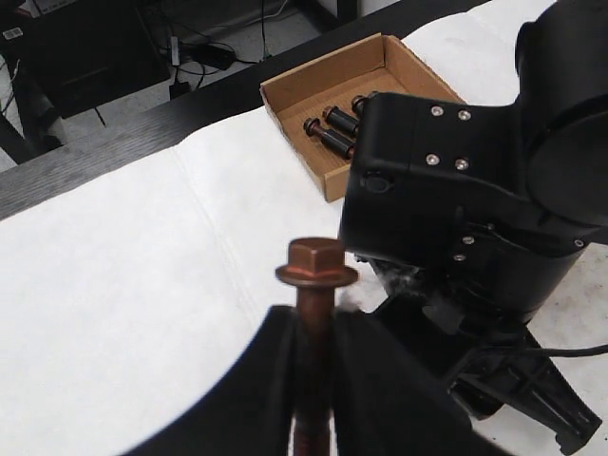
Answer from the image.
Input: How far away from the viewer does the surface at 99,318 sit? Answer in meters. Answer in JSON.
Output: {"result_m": 0.405}
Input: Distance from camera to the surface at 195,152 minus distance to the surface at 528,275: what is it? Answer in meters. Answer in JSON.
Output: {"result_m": 0.307}
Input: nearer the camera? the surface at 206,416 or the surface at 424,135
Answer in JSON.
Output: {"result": "surface at 206,416"}
